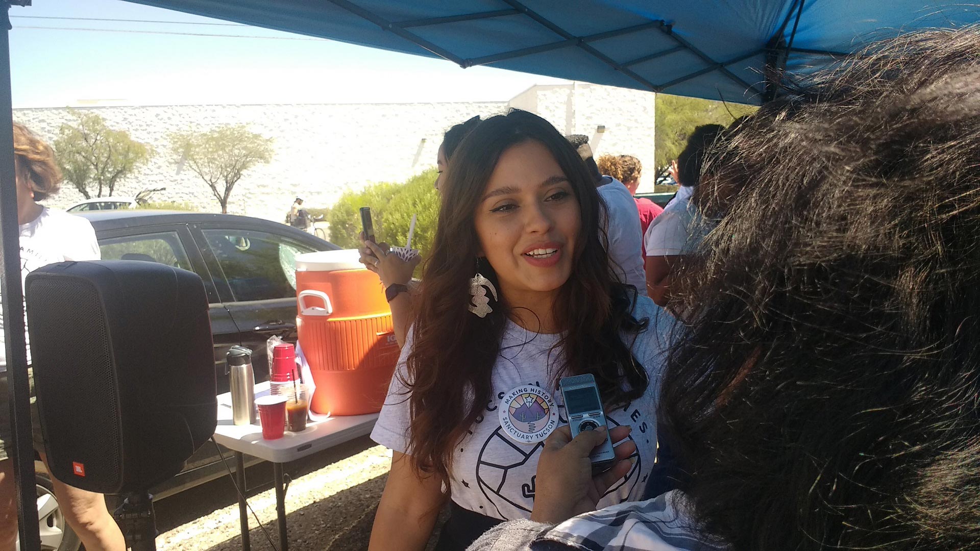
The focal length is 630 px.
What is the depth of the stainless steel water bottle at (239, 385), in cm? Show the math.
Edges: (238, 345), (245, 425)
Physical span ≈ 30.3 cm
Apparent span = √((245 - 238)² + (425 - 345)²) = 80 px
Distance from the camera = focal length × physical span / apparent span = 630 × 30.3 / 80 = 238.6 cm
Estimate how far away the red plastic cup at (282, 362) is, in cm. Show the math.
Edges: (284, 343), (284, 382)
Physical span ≈ 14.3 cm
Apparent span = 382 - 343 = 39 px
Distance from the camera = focal length × physical span / apparent span = 630 × 14.3 / 39 = 231.0 cm
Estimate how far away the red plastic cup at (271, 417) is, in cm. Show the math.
Edges: (270, 394), (270, 440)
Physical span ≈ 16.1 cm
Apparent span = 440 - 394 = 46 px
Distance from the camera = focal length × physical span / apparent span = 630 × 16.1 / 46 = 220.5 cm
